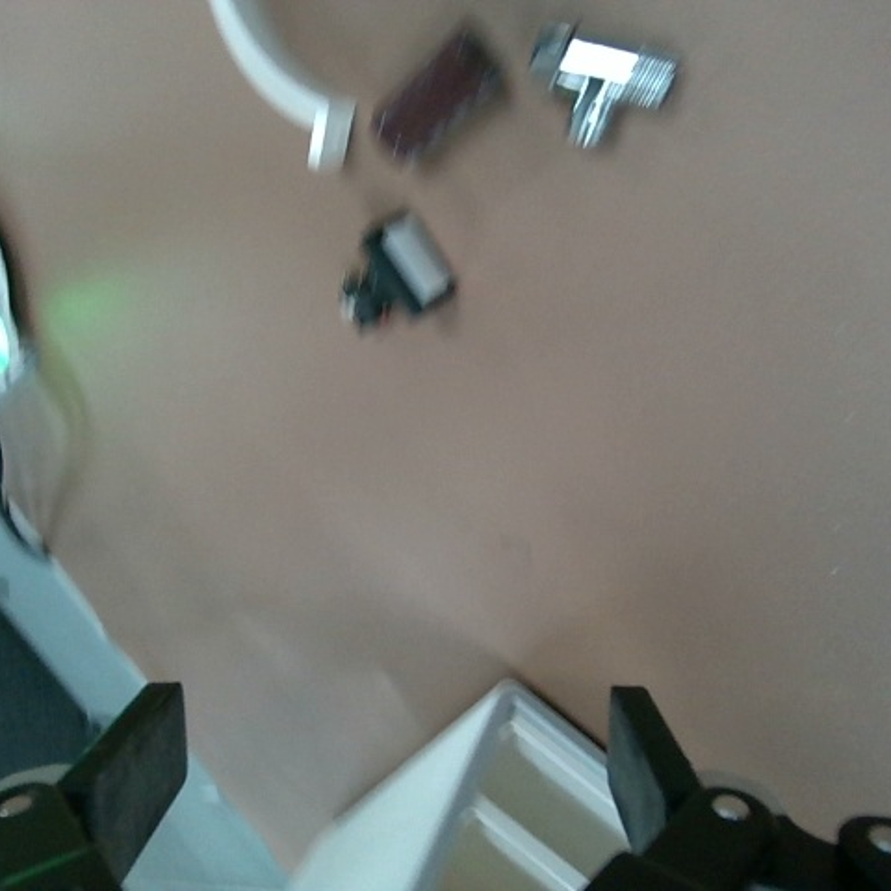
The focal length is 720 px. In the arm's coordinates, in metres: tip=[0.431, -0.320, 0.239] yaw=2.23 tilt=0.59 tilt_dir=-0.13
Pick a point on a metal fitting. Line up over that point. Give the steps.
Metal fitting: pixel (604, 75)
Going straight down, the gripper lands at: (632, 363)
Gap right in the picture ≈ -0.021 m
Gap up in the picture ≈ 0.130 m
Picture right, in the arm's axes = (cos(yaw), sin(yaw)) = (cos(2.23), sin(2.23)) = (-0.612, 0.790)
Picture up, in the arm's axes = (-sin(yaw), cos(yaw)) = (-0.790, -0.612)
Move = gap right * picture right + gap up * picture up = -0.021 * (-0.612, 0.790) + 0.130 * (-0.790, -0.612) = (-0.090, -0.096) m
New position = tip + move = (0.431, -0.320) + (-0.090, -0.096) = (0.341, -0.416) m
Distance to move = sqrt((-0.090)^2 + (-0.096)^2) = 0.132 m
Lined up already (within 0.02 m)? 0.132 >= 0.02, so no
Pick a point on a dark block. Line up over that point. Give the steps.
Dark block: pixel (439, 97)
Going straight down, the gripper lands at: (632, 363)
Gap right in the picture ≈ -0.093 m
Gap up in the picture ≈ 0.121 m
Picture right, in the arm's axes = (cos(yaw), sin(yaw)) = (cos(2.23), sin(2.23)) = (-0.612, 0.790)
Picture up, in the arm's axes = (-sin(yaw), cos(yaw)) = (-0.790, -0.612)
Move = gap right * picture right + gap up * picture up = -0.093 * (-0.612, 0.790) + 0.121 * (-0.790, -0.612) = (-0.039, -0.148) m
New position = tip + move = (0.431, -0.320) + (-0.039, -0.148) = (0.392, -0.468) m
Distance to move = sqrt((-0.039)^2 + (-0.148)^2) = 0.153 m
Lined up already (within 0.02 m)? 0.153 >= 0.02, so no
